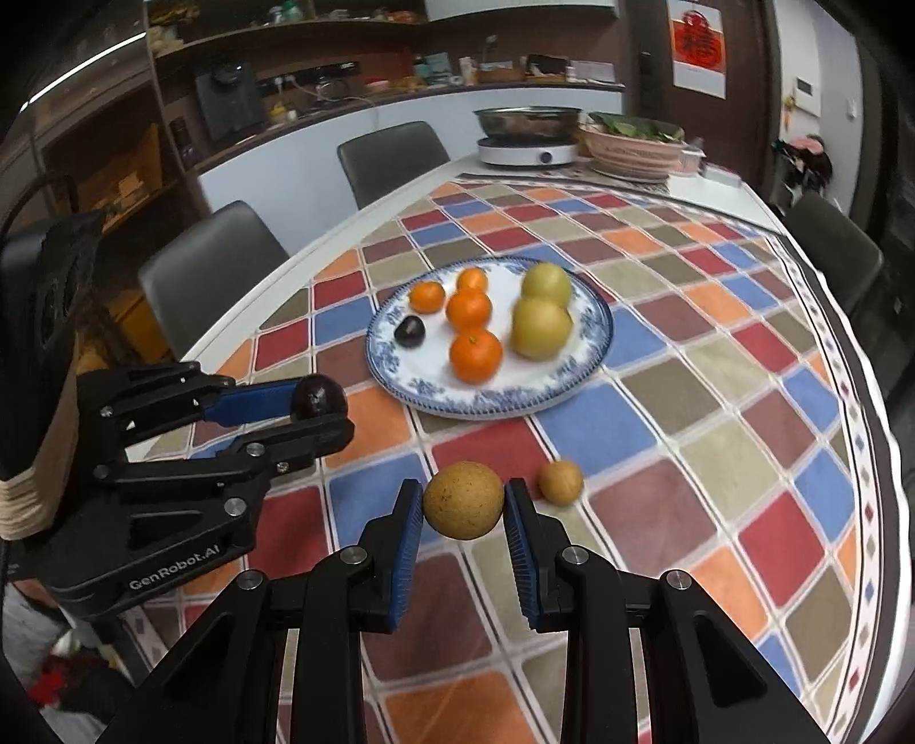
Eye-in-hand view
**Look at the blue-rimmed white plate at (417,378): is the basket at (640,158) to its left or its right in the photo?**
right

**If the blue-rimmed white plate at (417,378) had to go to where the small yellow fruit at (560,479) is, what would the move be in the camera's left/right, up/down and forward/back directions? In mm, please. Use signs: + is left and up and forward.**
(-89, -59, -84)

**The basket at (640,158) is the target. Which way does the speckled tan fruit at (462,499) have to move in the image to reach it, right or left?**
right

**The speckled tan fruit at (462,499) stays where it is. Does the basket at (640,158) need to move up or down in the image to get there?**
down

**Does the speckled tan fruit at (462,499) stay within the width that fits between gripper fingers opened to 36 mm?**
yep

**Does sliding the basket at (640,158) across to the blue-rimmed white plate at (417,378) bring it closer to the camera or take it farther from the camera?**
closer

**Tell me whether the speckled tan fruit at (462,499) has to head closer to the camera or farther from the camera to reach the basket at (640,158).**
farther

